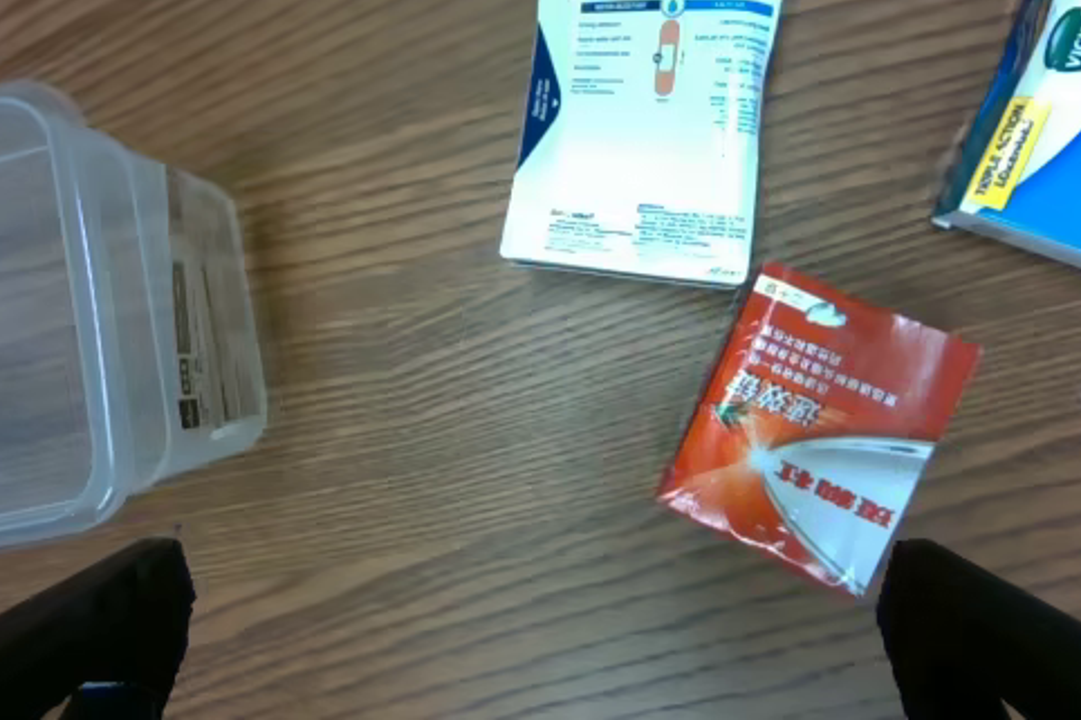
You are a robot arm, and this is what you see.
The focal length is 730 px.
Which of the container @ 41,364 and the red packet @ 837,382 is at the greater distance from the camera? The container is the more distant one.
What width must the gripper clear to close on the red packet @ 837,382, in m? About 0.068 meters across.
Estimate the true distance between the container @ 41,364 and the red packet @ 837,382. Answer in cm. Close to 33.2 centimeters.
